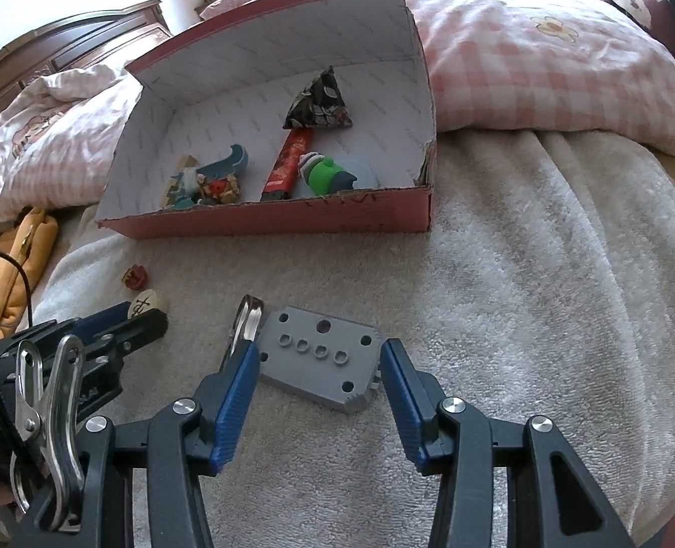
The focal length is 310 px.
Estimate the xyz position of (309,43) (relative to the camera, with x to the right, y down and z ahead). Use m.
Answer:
(-0.021, -0.197, 0.211)

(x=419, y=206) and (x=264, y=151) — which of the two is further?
(x=264, y=151)

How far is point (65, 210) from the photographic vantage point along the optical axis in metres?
0.379

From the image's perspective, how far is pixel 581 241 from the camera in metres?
0.127

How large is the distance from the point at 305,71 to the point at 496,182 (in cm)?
19.7

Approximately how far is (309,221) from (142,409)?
15.6 centimetres

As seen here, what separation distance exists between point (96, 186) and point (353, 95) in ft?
1.118

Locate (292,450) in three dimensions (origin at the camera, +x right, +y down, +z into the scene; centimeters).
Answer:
(-1.9, 8.0, 12.3)

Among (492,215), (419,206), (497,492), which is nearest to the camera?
(497,492)

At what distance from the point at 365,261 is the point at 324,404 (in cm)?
8.4

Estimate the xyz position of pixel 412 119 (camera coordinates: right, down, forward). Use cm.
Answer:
(5.6, -11.4, 20.4)

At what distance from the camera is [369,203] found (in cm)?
15.3

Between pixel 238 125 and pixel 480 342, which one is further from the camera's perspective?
pixel 238 125

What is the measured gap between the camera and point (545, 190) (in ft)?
0.524

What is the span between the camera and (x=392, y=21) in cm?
17.8

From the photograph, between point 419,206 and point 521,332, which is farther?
point 419,206

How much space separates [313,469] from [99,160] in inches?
16.84

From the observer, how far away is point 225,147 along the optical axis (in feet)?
0.812

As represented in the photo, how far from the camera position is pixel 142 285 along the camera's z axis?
208 millimetres

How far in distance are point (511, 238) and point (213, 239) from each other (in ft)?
0.679

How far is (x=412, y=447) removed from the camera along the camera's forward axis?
0.240ft

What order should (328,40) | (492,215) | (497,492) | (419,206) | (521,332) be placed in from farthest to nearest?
1. (328,40)
2. (492,215)
3. (419,206)
4. (521,332)
5. (497,492)

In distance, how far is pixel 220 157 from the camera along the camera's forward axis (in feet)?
0.806
